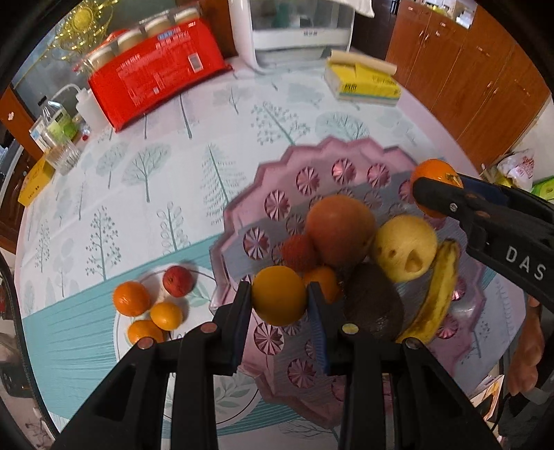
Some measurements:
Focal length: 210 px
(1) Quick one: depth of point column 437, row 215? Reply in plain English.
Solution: I'd estimate 11.5 centimeters.
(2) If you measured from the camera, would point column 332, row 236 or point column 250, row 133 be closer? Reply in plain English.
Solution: Point column 332, row 236, it seems.
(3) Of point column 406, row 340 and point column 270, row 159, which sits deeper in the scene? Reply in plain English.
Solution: Looks like point column 270, row 159.
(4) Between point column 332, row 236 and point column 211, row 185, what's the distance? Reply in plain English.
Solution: Roughly 17.5 centimeters in a straight line.
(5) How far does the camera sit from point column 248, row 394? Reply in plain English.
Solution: Maybe 17.9 centimeters.
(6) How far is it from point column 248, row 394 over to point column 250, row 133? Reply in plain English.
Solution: It's about 34.7 centimeters.
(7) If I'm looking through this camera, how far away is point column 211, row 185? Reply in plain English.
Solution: Somewhere near 26.9 centimeters.
